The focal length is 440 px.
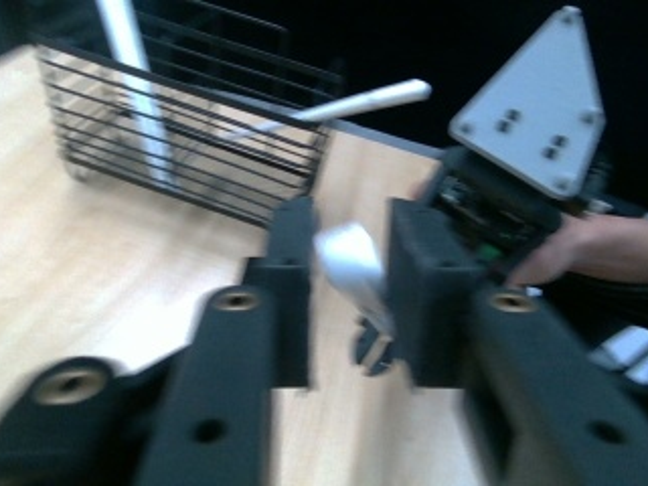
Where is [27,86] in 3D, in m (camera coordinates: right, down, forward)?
(-0.318, -0.168, 0.466)

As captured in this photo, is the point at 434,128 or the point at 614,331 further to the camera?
the point at 434,128

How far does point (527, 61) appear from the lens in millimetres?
193

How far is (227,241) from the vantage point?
1.215ft

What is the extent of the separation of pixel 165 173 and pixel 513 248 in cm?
26.0

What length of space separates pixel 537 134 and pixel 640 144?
123.8 centimetres

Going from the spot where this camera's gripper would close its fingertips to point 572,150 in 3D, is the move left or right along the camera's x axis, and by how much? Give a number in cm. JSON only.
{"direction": "right", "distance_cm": 9.8}

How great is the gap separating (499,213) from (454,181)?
2.9cm

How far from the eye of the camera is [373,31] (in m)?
1.145

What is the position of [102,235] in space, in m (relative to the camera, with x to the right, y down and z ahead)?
(-0.177, -0.006, 0.349)

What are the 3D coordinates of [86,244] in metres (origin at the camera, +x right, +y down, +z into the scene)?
(-0.186, 0.001, 0.341)

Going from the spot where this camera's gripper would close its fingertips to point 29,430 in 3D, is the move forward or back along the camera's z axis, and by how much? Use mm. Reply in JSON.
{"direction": "back", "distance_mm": 59}

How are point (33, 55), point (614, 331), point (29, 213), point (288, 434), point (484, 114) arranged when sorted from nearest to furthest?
1. point (484, 114)
2. point (288, 434)
3. point (29, 213)
4. point (614, 331)
5. point (33, 55)

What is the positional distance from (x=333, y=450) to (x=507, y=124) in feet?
0.688

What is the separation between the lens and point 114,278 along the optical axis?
323mm

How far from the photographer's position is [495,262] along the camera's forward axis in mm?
227

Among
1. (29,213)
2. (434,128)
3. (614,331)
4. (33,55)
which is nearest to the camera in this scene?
(29,213)

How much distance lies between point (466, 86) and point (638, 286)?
1005 millimetres

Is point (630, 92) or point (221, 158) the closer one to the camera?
point (221, 158)

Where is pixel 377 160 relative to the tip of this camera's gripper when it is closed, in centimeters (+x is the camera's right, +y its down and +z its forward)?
(5.1, -9.4, 38.2)

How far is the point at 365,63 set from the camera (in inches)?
48.37

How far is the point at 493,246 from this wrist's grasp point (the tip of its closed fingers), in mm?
141

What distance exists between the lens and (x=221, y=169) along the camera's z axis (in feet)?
1.404

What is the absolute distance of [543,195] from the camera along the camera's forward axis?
0.220 metres

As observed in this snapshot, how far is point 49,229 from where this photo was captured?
1.125ft

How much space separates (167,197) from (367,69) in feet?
3.275

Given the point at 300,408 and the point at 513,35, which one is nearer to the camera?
the point at 300,408
